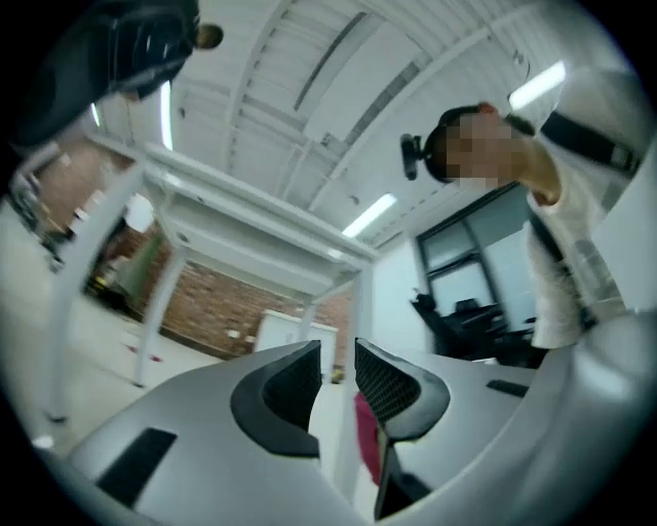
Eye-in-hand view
Along the camera's viewing axis, the surface at column 388, row 271 is 2.86 meters out.
The depth gap between the surface at column 259, row 147 and the farther surface at column 276, row 181 is 0.50 meters.
The surface at column 424, row 218 sits 2.47 meters from the camera.
The range from the camera to the surface at column 282, row 268 is 0.40 meters.
Along the optical axis, the surface at column 325, row 195 is offset behind the surface at column 370, row 259 by 2.20 meters.
